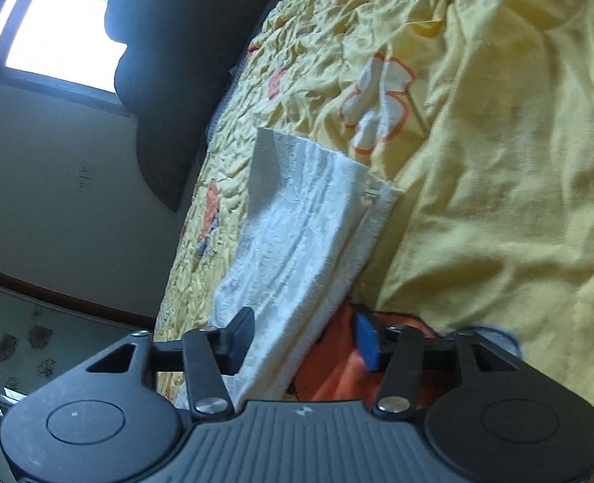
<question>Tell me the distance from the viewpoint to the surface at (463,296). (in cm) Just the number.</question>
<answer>10.0</answer>
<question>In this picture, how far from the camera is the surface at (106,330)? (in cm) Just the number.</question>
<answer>144.3</answer>
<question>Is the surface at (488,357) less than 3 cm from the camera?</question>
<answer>No</answer>
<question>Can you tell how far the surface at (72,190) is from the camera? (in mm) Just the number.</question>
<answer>1246</answer>
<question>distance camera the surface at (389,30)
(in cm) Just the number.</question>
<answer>16.5</answer>
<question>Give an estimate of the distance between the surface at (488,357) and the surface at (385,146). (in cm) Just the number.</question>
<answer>11.3</answer>
